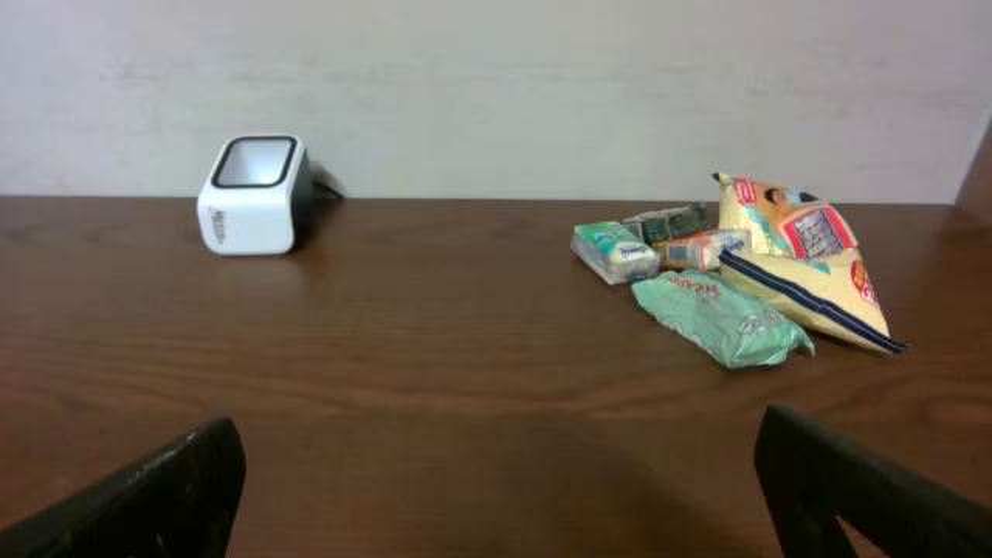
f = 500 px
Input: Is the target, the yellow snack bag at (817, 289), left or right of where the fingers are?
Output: right
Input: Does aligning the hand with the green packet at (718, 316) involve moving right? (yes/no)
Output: yes
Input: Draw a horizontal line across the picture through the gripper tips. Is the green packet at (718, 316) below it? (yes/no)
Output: no
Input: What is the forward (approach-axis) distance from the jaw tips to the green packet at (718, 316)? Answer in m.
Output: roughly 0.241 m
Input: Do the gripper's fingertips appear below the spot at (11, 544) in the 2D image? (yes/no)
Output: no
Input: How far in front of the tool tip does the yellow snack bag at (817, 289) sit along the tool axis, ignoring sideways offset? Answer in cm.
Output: roughly 24.7 cm
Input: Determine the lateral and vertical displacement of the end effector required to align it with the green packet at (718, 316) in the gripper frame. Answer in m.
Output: right: 0.159 m, then down: 0.102 m
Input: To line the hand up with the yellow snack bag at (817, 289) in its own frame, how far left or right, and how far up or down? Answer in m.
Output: right: 0.229 m, then down: 0.083 m
